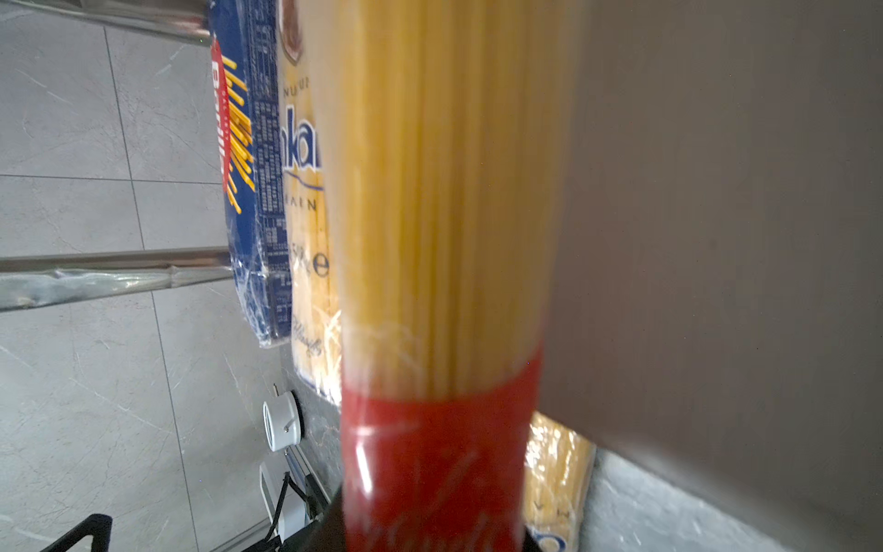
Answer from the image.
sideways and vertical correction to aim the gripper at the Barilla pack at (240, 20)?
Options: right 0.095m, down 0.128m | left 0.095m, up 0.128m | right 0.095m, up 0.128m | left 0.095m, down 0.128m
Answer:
left 0.095m, up 0.128m
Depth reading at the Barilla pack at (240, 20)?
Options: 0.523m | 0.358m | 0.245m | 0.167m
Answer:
0.167m
